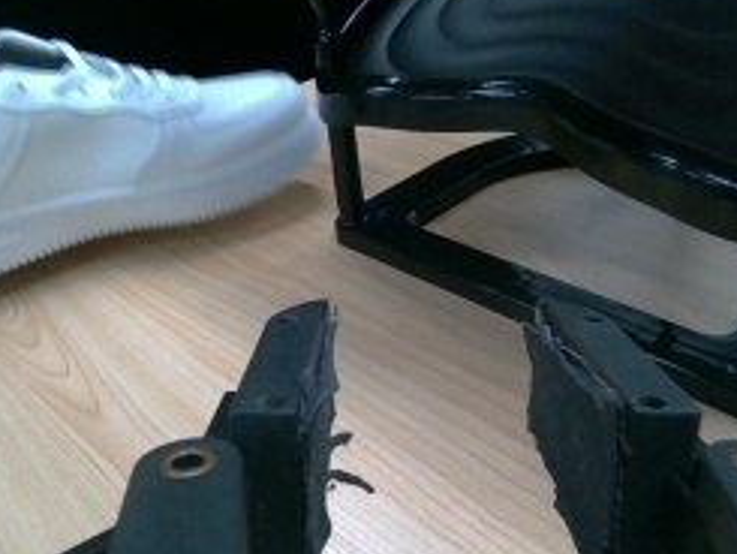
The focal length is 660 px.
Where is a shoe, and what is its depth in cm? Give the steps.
Position in the image: (88, 149)
Opposite edges: (44, 41), (97, 235)
Size in pixels = √((97 - 44)² + (235 - 41)²) = 201 px
True size ≈ 11.5 cm
Depth = focal length · true size / size in pixels = 660 · 11.5 / 201 = 37.8 cm
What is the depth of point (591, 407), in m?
0.081
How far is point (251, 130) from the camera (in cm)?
40.6
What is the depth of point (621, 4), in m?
0.295
